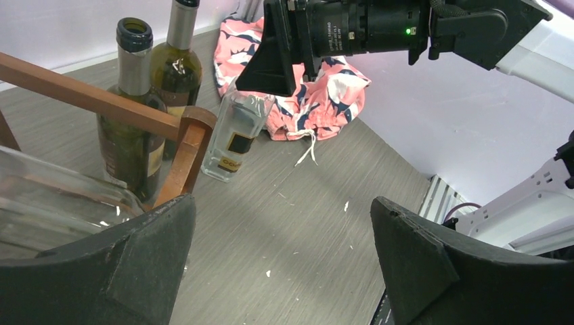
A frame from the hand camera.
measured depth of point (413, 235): 0.096 m
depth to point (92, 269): 0.070 m
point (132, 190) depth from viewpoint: 0.410 m
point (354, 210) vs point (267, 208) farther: point (354, 210)
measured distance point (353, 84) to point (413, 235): 0.601 m
